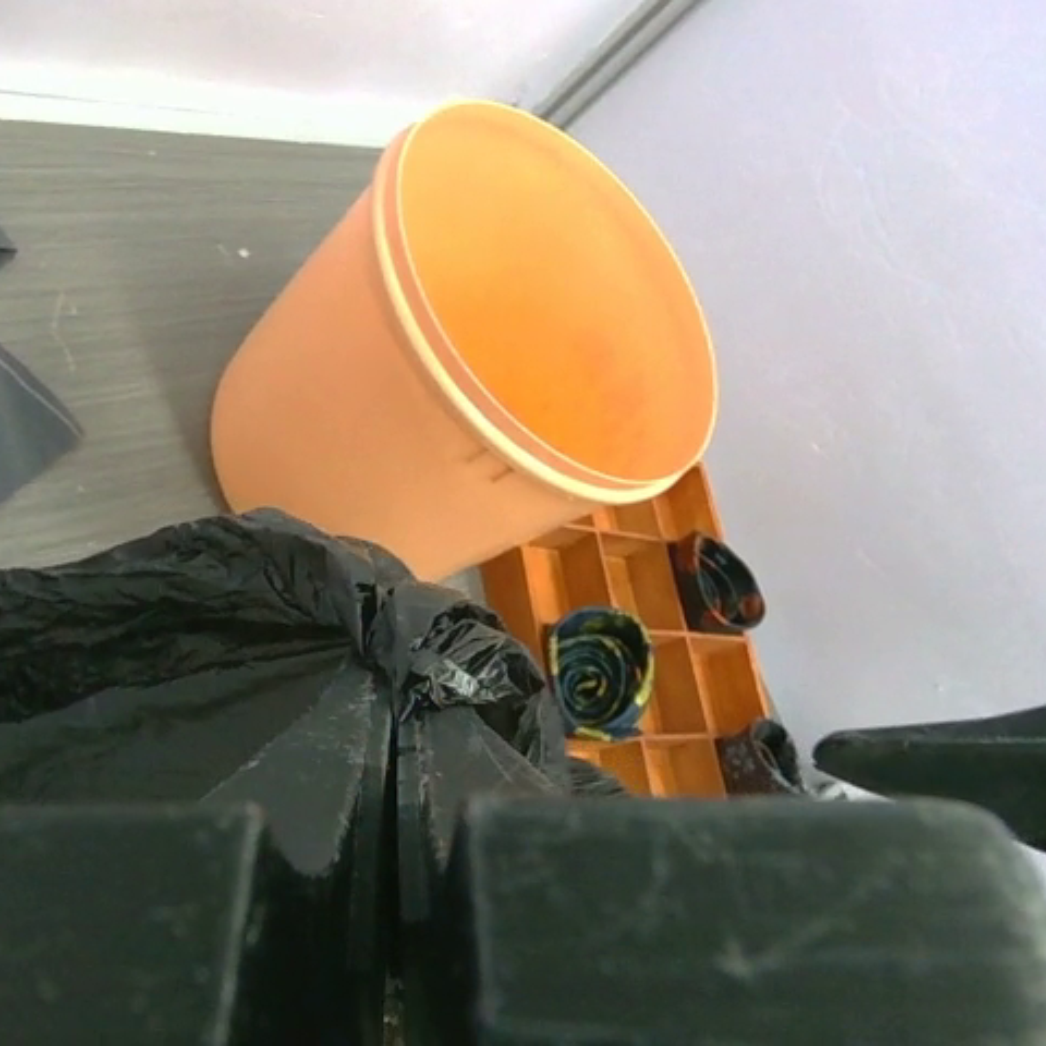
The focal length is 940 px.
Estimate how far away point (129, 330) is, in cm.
62.5
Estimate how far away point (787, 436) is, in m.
0.872
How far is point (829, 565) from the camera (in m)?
0.867
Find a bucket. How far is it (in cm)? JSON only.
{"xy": [467, 391], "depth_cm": 43.2}
